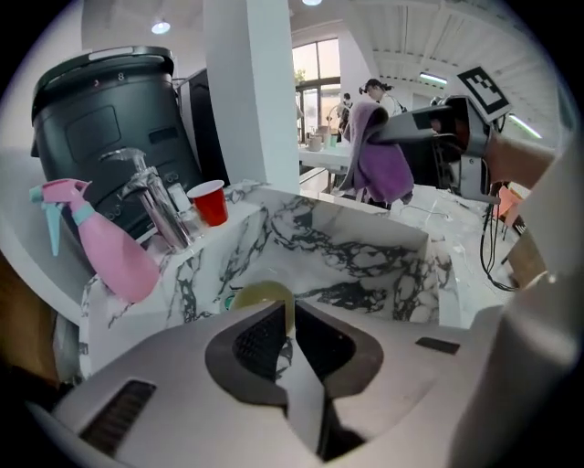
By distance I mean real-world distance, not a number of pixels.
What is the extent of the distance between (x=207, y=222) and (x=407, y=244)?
1.185 feet

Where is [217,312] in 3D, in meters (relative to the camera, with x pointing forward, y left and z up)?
(0.250, 0.154, -0.165)

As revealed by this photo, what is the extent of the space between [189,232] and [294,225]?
0.212 meters

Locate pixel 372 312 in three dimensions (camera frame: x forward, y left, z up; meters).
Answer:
(0.228, -0.162, -0.154)

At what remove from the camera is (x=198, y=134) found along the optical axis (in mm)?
563

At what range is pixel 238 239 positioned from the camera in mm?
282

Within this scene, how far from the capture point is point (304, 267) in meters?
0.328

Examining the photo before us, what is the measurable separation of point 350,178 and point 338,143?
1.506 m

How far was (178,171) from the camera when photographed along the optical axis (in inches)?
15.75

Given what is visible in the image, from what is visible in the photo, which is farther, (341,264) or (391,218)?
(341,264)

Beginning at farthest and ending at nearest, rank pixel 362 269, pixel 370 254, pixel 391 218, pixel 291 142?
pixel 291 142 > pixel 362 269 > pixel 370 254 > pixel 391 218

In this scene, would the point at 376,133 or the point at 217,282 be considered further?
the point at 217,282

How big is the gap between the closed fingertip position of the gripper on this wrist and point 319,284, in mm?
197

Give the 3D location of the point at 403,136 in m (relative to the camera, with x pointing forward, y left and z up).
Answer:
(0.105, -0.122, 0.105)

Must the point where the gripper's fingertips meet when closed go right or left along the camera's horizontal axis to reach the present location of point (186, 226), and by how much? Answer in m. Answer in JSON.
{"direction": "left", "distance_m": 0.189}

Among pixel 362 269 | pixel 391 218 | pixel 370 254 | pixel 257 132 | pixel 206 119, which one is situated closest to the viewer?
pixel 391 218

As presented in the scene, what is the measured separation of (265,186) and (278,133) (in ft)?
0.775

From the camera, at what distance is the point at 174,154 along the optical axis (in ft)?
1.211

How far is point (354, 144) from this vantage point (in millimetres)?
123

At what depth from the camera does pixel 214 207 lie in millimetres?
235

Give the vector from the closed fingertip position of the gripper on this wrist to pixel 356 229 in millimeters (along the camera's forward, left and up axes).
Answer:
(114, -105, 61)

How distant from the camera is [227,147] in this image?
0.444 m

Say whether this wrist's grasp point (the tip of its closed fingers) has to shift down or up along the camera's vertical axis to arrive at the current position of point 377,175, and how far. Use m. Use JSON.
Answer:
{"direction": "up", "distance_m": 0.121}

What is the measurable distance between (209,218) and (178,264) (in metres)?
0.102

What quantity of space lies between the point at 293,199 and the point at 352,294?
0.761 ft

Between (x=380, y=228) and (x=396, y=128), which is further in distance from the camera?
(x=380, y=228)

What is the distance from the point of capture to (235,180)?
20.82 inches
